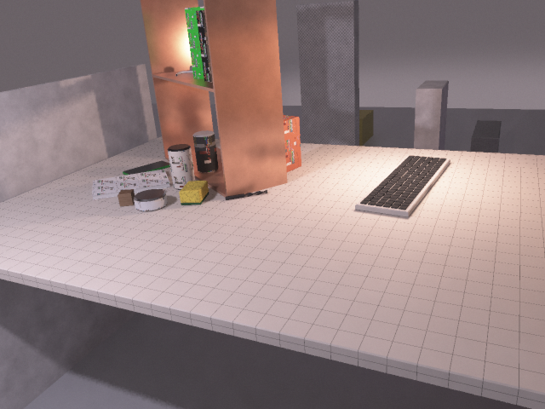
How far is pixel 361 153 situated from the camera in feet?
5.319

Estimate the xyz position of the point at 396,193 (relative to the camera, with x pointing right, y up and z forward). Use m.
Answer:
(0.311, 0.027, 1.222)

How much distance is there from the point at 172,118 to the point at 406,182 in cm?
85.1

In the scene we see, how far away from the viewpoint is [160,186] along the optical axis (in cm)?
143.7

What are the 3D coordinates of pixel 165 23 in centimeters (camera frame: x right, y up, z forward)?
(-35.0, 59.3, 159.5)

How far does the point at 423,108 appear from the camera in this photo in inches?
91.21

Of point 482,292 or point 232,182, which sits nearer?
point 482,292

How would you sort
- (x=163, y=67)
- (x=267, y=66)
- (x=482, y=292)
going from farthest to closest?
(x=163, y=67) > (x=267, y=66) > (x=482, y=292)

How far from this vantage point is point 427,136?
235.7 cm

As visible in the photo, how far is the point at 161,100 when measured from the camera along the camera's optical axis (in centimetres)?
166.2

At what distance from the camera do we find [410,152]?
1591 mm

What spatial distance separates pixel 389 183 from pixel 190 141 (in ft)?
2.573

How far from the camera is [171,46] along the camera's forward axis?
64.02 inches

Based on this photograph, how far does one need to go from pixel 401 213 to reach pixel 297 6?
2.255 meters

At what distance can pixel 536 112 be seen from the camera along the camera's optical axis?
4.933 metres

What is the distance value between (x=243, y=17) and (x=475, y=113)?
14.644 feet

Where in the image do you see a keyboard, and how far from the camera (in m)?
(404, 186), 1.268 m

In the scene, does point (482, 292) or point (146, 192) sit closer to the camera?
point (482, 292)
